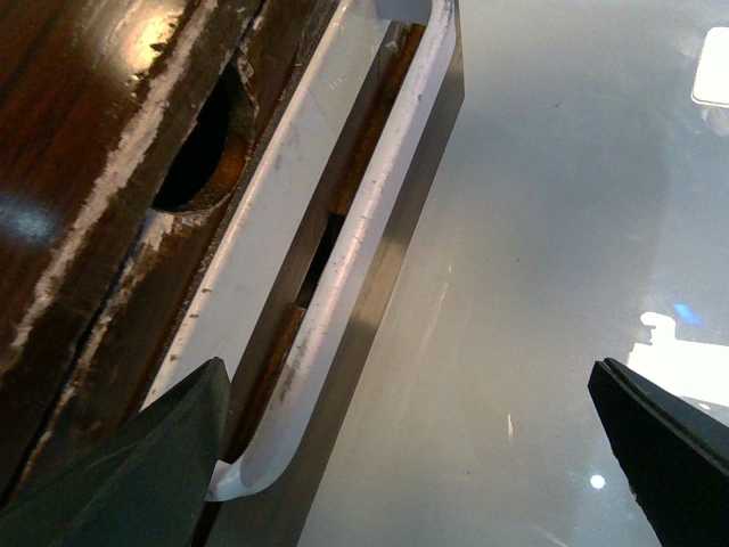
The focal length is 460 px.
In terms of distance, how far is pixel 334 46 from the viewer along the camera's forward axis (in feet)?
0.46

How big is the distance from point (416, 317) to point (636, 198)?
0.16 metres

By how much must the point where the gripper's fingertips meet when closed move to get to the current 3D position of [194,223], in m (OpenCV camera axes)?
(-0.051, -0.035, 0.011)

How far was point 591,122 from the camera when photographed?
1.016 feet

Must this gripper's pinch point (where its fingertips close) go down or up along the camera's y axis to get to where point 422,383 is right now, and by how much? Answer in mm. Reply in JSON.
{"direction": "down", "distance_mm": 42}

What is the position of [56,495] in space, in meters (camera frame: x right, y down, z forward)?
(-0.043, 0.030, 0.062)

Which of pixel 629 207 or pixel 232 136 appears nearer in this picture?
pixel 232 136

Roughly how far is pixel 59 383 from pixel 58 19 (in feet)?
0.24

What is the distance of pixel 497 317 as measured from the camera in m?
0.28

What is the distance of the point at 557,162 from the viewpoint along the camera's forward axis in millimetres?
306

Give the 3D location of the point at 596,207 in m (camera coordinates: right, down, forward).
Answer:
(0.148, -0.046, 0.288)

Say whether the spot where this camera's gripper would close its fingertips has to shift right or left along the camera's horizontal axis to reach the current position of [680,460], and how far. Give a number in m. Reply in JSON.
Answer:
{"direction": "right", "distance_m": 0.044}

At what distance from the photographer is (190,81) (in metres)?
0.10

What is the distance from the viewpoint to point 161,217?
0.344 ft

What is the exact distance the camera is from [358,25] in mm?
148

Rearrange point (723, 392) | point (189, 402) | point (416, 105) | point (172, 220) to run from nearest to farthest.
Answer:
point (189, 402) < point (172, 220) < point (416, 105) < point (723, 392)

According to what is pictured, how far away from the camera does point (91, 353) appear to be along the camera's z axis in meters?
0.10

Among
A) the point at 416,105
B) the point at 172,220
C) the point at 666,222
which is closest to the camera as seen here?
the point at 172,220

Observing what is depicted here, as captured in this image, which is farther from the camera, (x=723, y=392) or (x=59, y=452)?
(x=723, y=392)

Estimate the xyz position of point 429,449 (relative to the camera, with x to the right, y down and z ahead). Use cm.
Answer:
(3.9, 9.9, 26.5)

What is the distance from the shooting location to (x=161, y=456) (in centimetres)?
7.4

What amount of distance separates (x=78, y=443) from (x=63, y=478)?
0.04 metres

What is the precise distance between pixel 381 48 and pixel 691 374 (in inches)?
9.04

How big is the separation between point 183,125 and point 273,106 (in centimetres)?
3.2

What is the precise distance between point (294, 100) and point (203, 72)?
1.24 inches

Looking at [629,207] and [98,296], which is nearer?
[98,296]

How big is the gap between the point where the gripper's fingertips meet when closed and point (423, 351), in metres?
0.19
